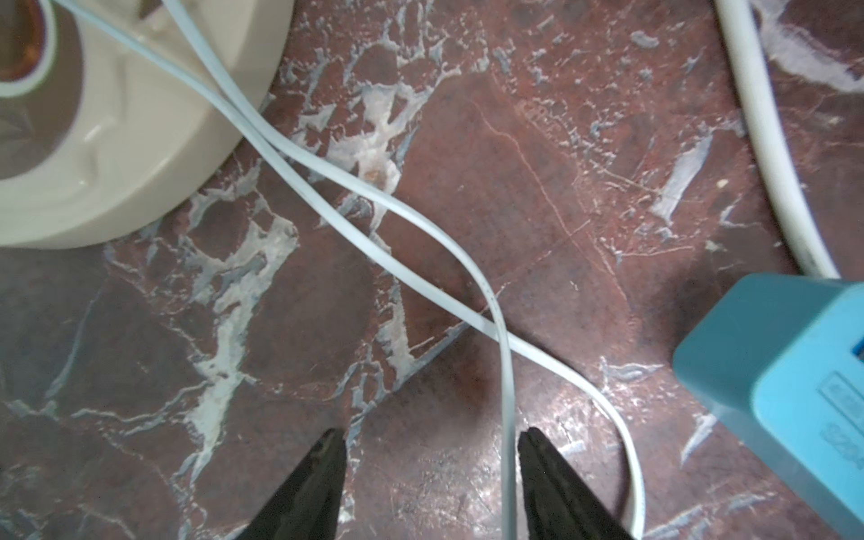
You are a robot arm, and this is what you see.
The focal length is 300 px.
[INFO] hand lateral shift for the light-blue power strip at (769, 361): Right by 10 cm.
